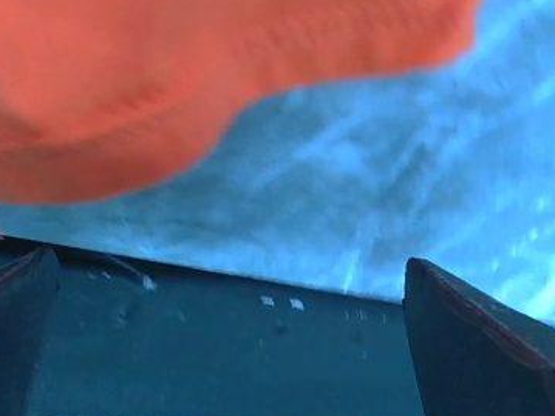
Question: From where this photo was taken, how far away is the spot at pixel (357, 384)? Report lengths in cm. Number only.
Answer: 24.0

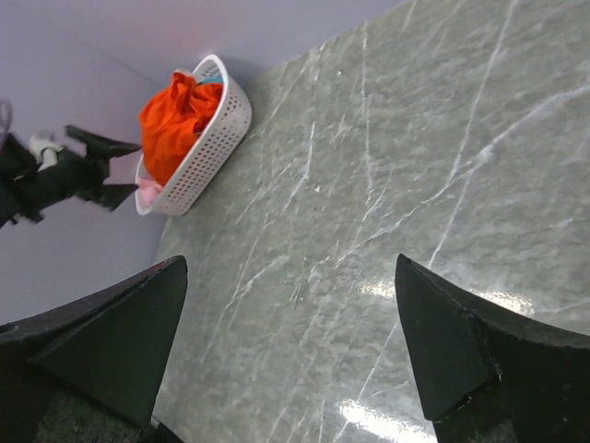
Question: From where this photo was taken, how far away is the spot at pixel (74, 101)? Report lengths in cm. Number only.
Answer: 80.5

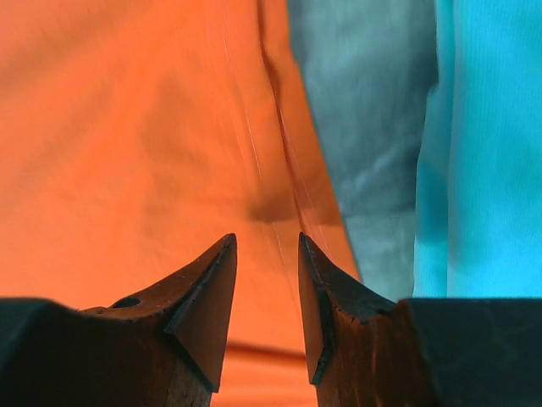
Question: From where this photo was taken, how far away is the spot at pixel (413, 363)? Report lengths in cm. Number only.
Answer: 3.3

